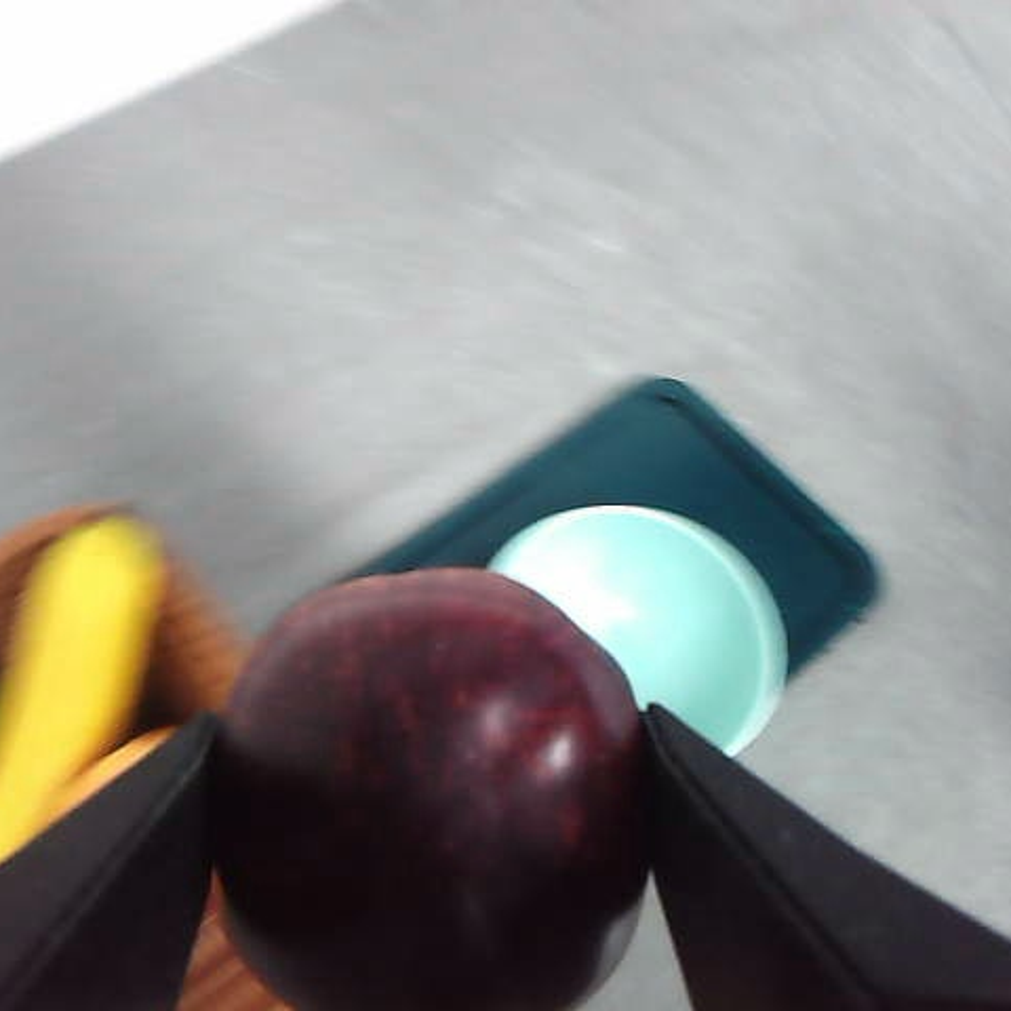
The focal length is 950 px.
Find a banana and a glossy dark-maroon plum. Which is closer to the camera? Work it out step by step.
Banana: at (89, 605), depth ≈ 36.1 cm
Glossy dark-maroon plum: at (430, 778), depth ≈ 10.2 cm
Comparison: 10.2 < 36.1
Closer: glossy dark-maroon plum
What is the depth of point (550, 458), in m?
0.495
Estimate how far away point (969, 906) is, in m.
0.403
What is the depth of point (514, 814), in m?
0.102
